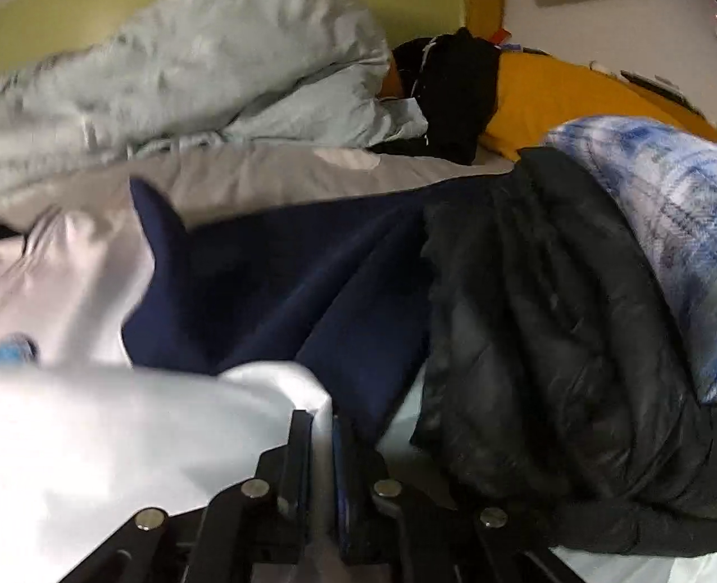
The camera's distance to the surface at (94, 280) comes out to 19.6cm.
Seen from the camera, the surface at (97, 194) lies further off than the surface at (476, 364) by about 23.3cm.
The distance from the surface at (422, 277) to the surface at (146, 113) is 44.0cm.
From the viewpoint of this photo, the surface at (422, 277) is 15.7cm away.
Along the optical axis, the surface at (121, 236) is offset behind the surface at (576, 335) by 15.6cm.
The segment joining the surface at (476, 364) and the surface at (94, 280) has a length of 24.8cm.
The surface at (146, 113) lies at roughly 35.8cm from the camera.
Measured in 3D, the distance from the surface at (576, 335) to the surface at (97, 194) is 46.3cm.
